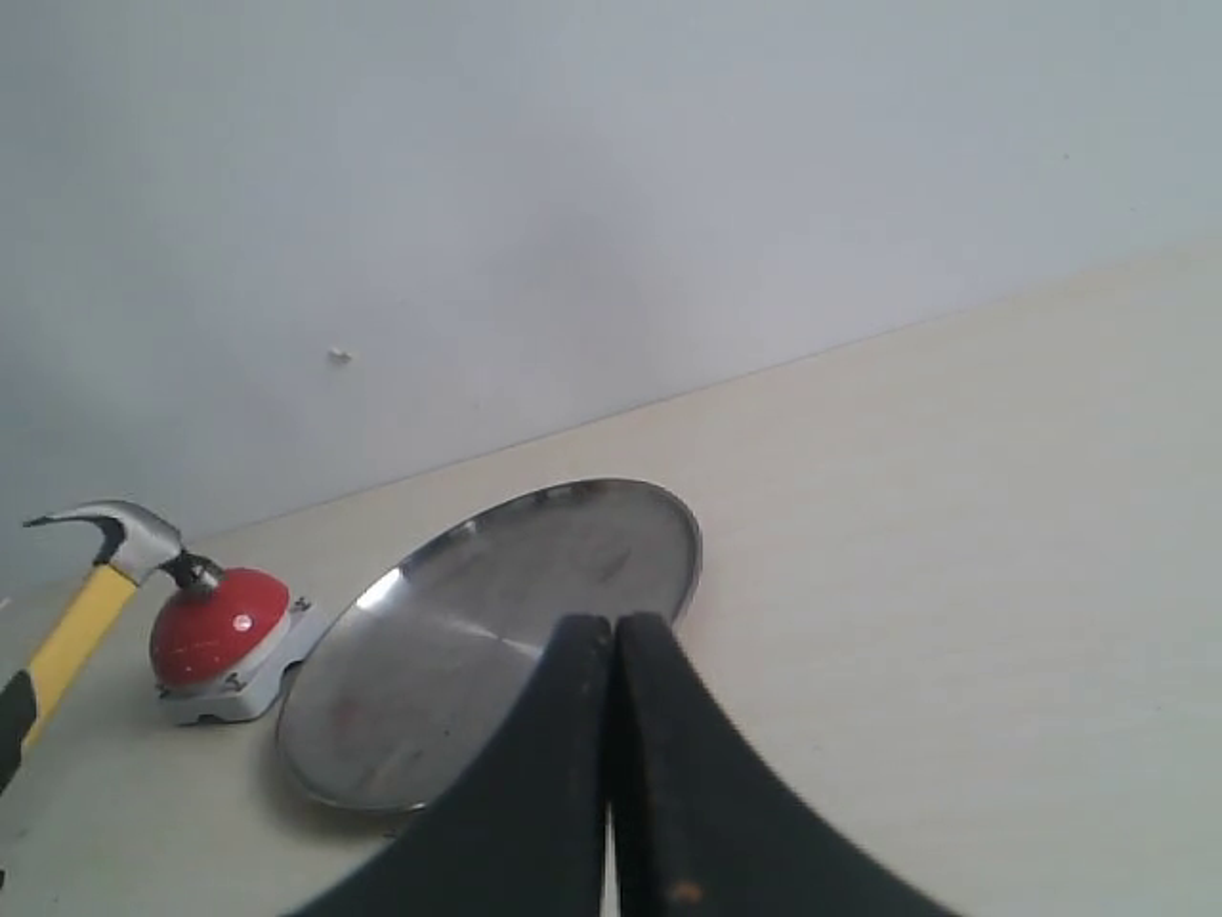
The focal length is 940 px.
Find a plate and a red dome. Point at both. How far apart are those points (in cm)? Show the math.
Plate: pixel (501, 631), depth ≈ 54.1 cm
Red dome: pixel (218, 625), depth ≈ 58.4 cm
Gap in the image plane ≈ 17.8 cm
Depth gap = 58.4 - 54.1 = 4.3 cm
Total distance = sqrt(gap in the image plane^2 + depth gap^2) = sqrt(17.8^2 + 4.3^2) = 18.3 cm
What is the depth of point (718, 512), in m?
0.558
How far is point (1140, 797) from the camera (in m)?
0.308
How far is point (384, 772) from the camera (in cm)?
47.2
